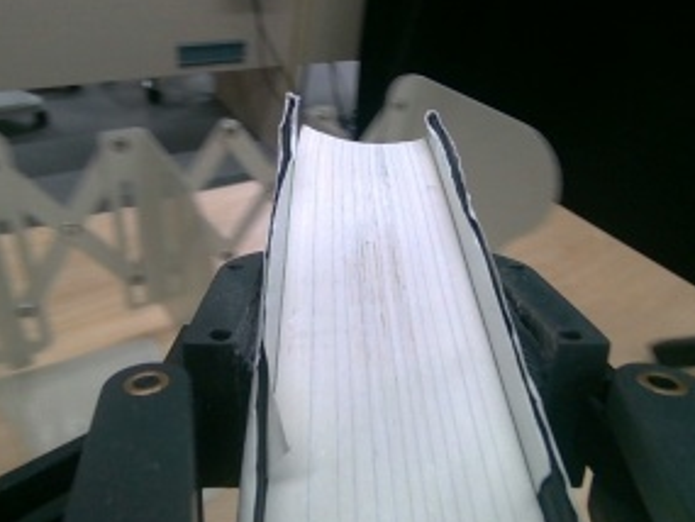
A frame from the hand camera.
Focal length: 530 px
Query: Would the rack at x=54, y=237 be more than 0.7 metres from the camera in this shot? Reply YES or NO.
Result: NO
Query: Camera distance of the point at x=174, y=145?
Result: Roughly 1.90 metres
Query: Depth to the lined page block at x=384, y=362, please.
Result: Roughly 0.08 metres
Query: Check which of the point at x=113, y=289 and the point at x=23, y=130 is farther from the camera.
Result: The point at x=23, y=130
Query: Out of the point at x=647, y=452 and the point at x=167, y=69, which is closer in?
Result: The point at x=647, y=452
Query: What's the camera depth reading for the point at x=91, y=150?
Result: Roughly 1.78 metres
